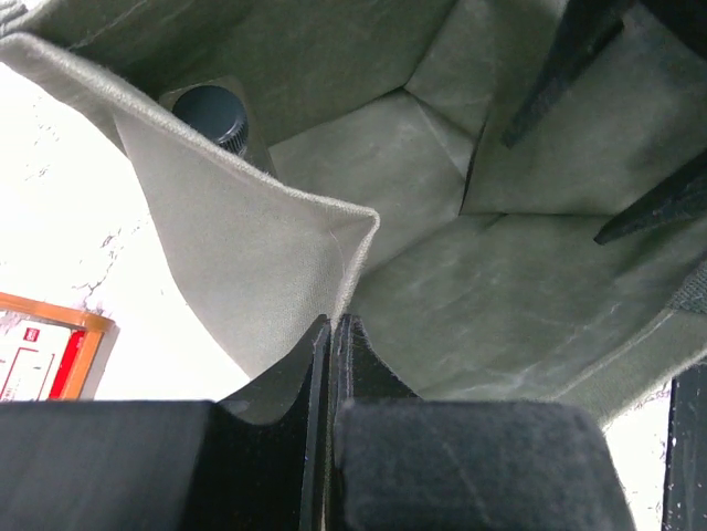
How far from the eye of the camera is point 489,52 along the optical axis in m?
0.29

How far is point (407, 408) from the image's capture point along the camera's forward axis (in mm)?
33

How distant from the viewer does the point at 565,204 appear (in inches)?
11.19

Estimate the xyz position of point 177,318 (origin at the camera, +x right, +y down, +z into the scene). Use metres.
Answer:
(-0.149, 0.039, 0.357)

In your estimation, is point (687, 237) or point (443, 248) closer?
point (687, 237)

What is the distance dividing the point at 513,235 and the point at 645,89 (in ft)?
0.42

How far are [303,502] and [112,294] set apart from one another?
0.35 metres

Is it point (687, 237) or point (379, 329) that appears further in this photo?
point (379, 329)

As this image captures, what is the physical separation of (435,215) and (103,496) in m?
0.38

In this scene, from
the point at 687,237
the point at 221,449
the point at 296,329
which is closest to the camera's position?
the point at 221,449

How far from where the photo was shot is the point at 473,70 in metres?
0.31

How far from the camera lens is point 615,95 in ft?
0.72

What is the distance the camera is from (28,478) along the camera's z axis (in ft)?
0.10

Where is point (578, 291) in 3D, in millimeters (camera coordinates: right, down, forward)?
(120, 11, 234)

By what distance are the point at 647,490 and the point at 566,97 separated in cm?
31.8

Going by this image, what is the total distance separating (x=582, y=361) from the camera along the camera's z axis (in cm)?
19.0

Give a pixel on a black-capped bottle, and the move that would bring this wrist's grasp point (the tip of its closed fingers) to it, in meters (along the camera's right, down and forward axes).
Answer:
(210, 114), offset (-0.066, -0.096, 0.065)

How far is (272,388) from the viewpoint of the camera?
8.4 centimetres
